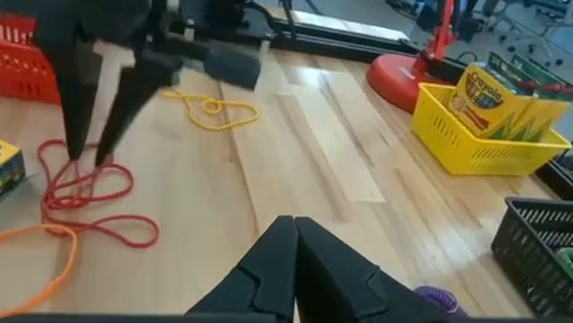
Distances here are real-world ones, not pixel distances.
- distance the spot at (9, 215) to the spot at (411, 15): 3981 mm
- the spot at (236, 131) depth from viewpoint: 410 mm
- depth of the spot at (206, 178): 344 mm
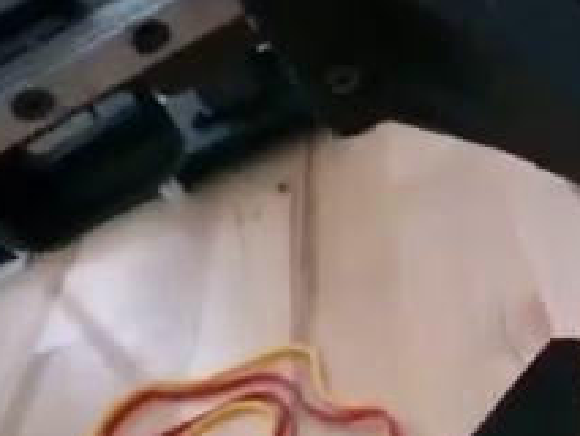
- distance the spot at (12, 341) to the spot at (200, 363): 144 mm
- the spot at (12, 341) depth from viewpoint: 470 mm
- depth of the spot at (426, 88): 137 mm
